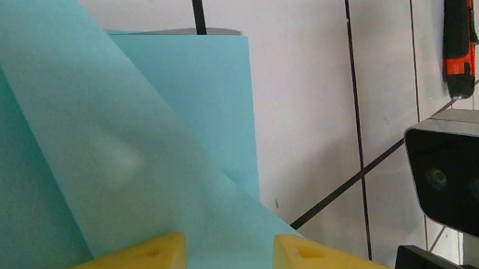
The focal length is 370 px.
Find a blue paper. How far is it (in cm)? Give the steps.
Pixel: (136, 178)
Opposite edges: (76, 220), (181, 121)
Size in the image = √((181 − 76)² + (220 − 121)²) = 144 px
True size ≈ 3.5 cm
Depth = focal length × true size / size in the image = 370 × 3.5 / 144 = 9.0 cm
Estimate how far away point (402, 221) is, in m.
0.237
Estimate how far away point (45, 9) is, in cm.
7.5
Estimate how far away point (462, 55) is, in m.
0.301
